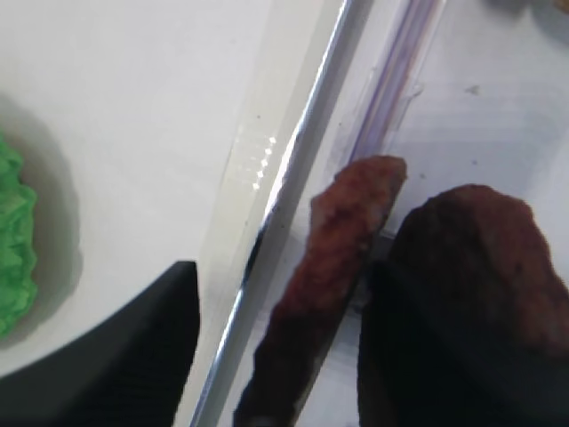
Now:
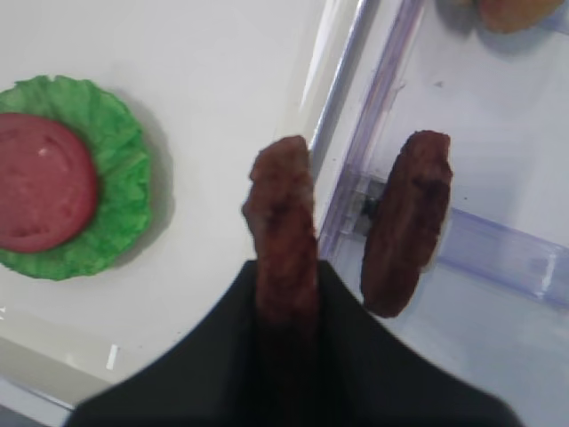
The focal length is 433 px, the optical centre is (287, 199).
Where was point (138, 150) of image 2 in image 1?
[13, 192]
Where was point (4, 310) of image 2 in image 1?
out of view
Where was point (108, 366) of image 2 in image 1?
out of view
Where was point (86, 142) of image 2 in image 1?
out of view
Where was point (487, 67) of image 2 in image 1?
[547, 65]
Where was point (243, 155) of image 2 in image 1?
[181, 192]
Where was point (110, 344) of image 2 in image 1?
out of view
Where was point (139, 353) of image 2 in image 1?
out of view
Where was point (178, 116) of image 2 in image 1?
[83, 134]
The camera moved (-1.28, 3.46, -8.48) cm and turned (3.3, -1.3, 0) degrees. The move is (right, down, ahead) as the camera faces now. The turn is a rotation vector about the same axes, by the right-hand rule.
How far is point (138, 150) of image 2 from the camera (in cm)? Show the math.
In image 1: (13, 192)
Lens distortion: small
Without the rotation = (13, 192) rotated by (-3.3, 1.3, 0) degrees = (26, 217)
Parallax in x = 26 - 138 = -112 px
Pixels from centre = 26 - 287 = -261 px
Depth = (focal length * move right - pixels from centre * move ahead) / parallax = (433 * (-1.28) - (-261) * (-8.48)) / (-112) = (-554.24 - 2213.28) / (-112) = -2767.52 / (-112) = 24.7 cm
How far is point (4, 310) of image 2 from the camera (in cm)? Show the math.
In image 1: out of view, so can't triangulate
Depth by eye: about 28.7 cm
